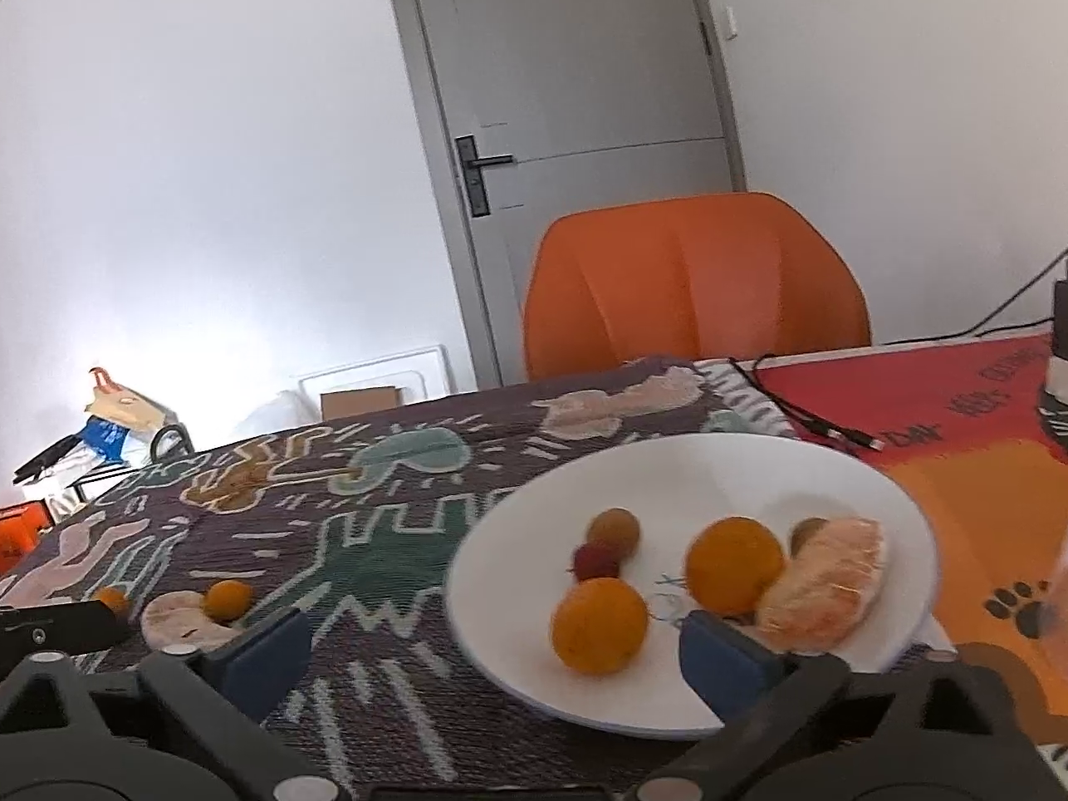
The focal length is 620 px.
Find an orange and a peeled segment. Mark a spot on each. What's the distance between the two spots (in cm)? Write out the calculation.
Orange: at (599, 623), depth ≈ 22.1 cm
Peeled segment: at (825, 590), depth ≈ 20.9 cm
Offset in the image plane ≈ 8.9 cm
Depth offset = 22.1 − 20.9 = 1.2 cm
Total distance = √(offset in the image plane² + depth offset²) = √(8.9² + 1.2²) = 9.0 cm
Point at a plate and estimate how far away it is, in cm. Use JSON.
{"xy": [507, 582], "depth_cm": 27.4}
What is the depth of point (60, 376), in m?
1.895
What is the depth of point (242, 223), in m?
1.683
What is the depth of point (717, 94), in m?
1.470
